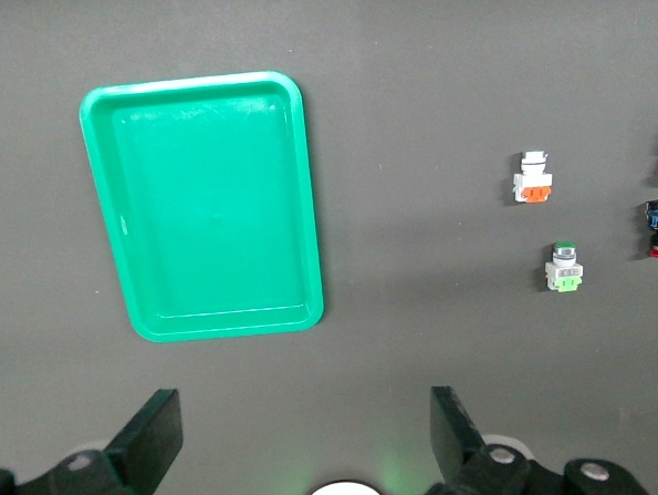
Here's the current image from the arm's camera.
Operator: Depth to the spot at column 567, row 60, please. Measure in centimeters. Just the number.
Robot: 51.6
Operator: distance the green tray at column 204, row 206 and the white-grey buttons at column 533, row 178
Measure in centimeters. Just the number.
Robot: 42.2
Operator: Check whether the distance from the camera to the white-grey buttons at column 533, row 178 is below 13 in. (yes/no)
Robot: no
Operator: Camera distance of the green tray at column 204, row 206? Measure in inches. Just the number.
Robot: 22.3
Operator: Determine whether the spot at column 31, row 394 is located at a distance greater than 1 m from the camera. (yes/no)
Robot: no
